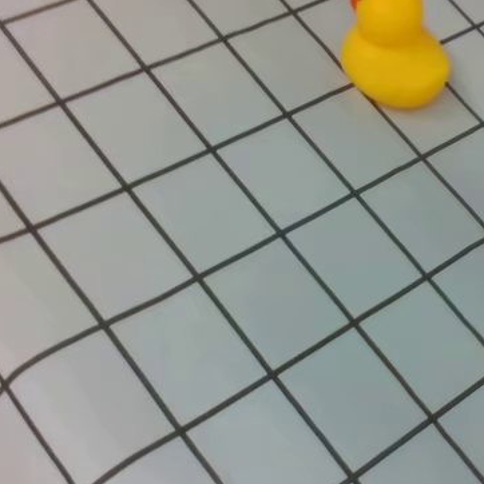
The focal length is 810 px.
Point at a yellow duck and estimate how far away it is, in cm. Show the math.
Pixel: (397, 63)
Endpoints: (342, 52), (444, 52)
Size in the image = 444 - 342 = 102 px
Real size ≈ 4.6 cm
Depth = focal length · real size / size in the image = 810 · 4.6 / 102 = 36.5 cm
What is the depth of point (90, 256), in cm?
30.3
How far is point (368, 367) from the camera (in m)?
0.31
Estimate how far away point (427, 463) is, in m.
0.30
